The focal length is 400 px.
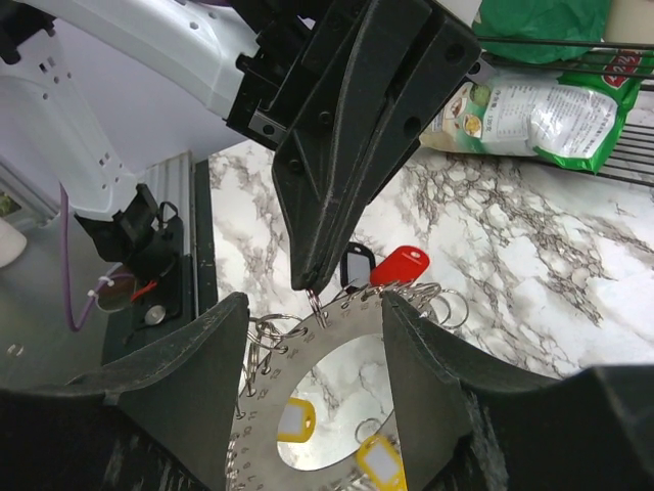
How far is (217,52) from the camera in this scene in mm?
262

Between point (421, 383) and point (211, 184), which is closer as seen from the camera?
point (421, 383)

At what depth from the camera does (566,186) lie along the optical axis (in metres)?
0.486

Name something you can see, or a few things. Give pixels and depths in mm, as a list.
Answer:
- green-and-white bag (542,103): 437 mm

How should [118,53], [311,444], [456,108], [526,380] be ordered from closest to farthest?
[526,380] < [311,444] < [456,108] < [118,53]

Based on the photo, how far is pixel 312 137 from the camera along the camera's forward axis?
19.2 centimetres

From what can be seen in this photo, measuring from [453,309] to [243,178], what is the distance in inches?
16.48

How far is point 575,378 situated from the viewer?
0.126ft

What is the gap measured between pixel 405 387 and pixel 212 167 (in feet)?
2.276

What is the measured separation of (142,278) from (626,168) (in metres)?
0.637

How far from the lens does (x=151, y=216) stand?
0.518m

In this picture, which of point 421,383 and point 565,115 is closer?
point 421,383

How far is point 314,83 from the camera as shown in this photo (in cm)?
19.5

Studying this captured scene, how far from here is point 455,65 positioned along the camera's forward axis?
0.530 ft

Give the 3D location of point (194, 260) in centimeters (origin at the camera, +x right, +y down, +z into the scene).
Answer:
(-20.0, 1.9, 59.3)

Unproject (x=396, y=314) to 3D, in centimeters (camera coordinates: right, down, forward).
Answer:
(2.0, 2.0, 11.8)

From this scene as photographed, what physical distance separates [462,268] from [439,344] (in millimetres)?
383

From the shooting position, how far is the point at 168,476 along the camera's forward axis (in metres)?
0.076
